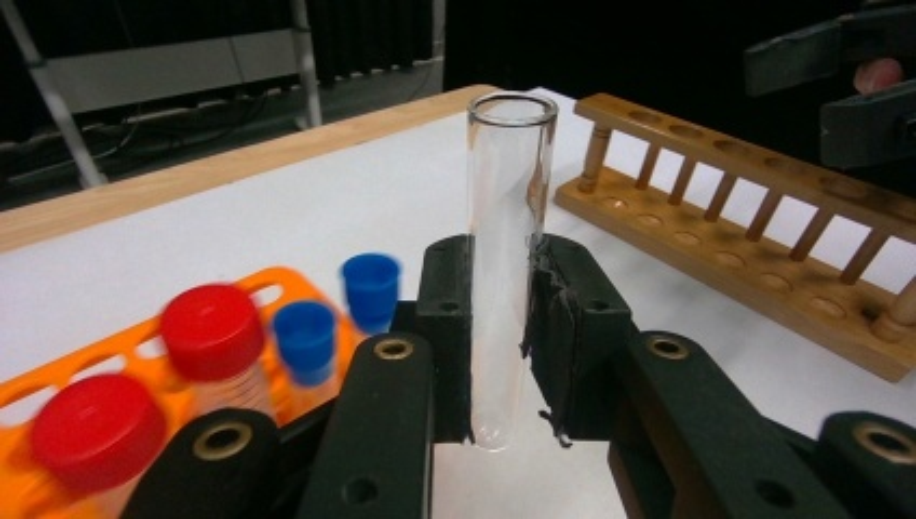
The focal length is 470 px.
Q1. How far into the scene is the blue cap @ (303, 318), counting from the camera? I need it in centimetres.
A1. approx. 11.9 centimetres

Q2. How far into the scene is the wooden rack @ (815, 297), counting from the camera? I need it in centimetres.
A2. approx. 29.3 centimetres

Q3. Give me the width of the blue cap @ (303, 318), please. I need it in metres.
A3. approx. 0.013 metres

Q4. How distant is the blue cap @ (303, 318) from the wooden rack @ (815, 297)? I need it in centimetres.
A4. approx. 31.7 centimetres

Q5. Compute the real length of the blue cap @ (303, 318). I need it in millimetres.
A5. approx. 21 millimetres

